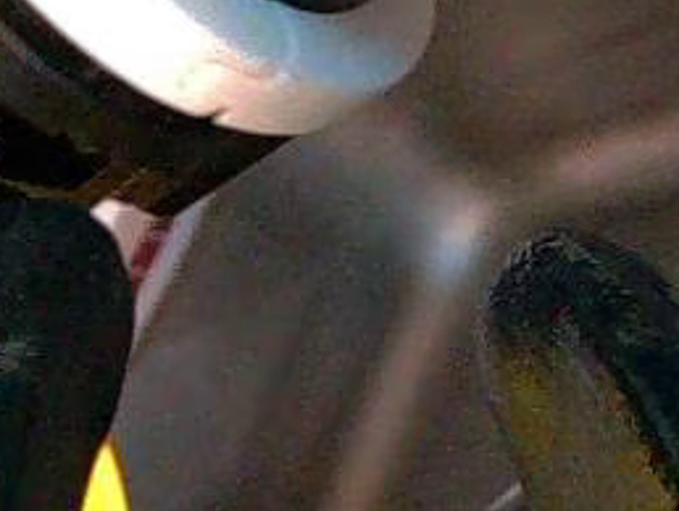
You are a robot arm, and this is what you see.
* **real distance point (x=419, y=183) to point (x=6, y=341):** 18.0 inches
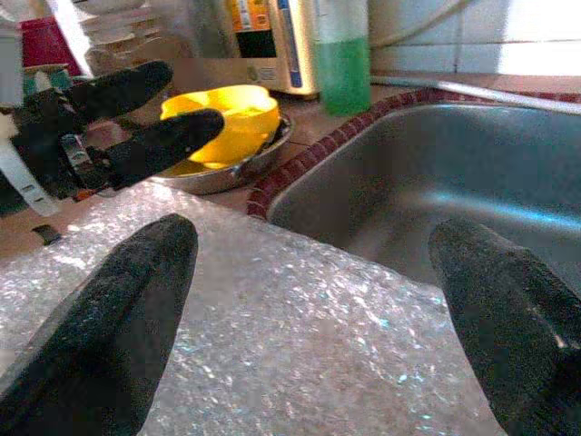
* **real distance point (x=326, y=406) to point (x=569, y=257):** 15.1 inches
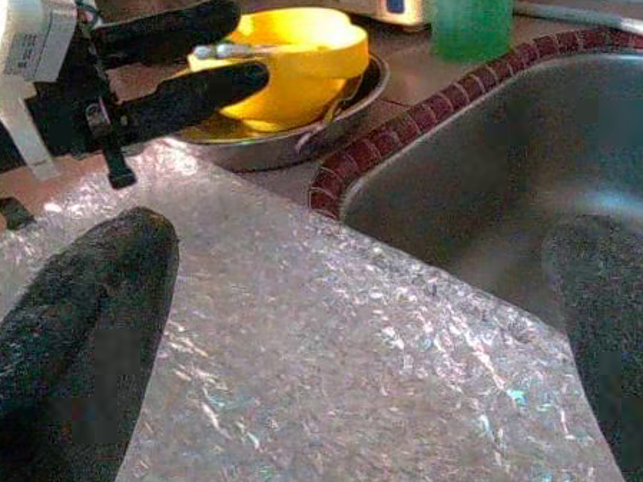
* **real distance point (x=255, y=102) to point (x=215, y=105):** 2.3 inches
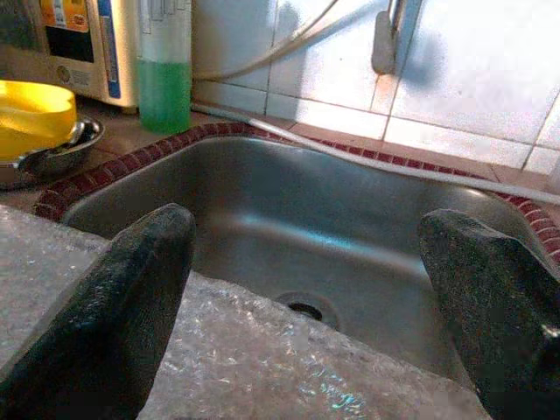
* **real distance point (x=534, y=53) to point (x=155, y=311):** 20.9 inches
